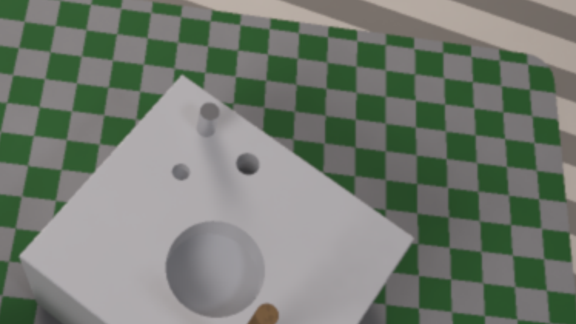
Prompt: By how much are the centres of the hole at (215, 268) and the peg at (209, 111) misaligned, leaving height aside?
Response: approx. 5 cm

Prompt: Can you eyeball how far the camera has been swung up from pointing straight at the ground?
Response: approx. 27°

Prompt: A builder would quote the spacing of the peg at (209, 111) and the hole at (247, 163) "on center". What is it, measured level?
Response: approx. 2 cm

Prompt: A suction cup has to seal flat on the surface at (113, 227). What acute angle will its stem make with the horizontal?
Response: approx. 90°

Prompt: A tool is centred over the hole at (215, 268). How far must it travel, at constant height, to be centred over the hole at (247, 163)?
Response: approx. 4 cm

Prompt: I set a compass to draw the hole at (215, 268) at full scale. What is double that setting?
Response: approx. 3 cm

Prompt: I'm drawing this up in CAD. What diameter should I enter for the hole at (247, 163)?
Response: approx. 1 cm

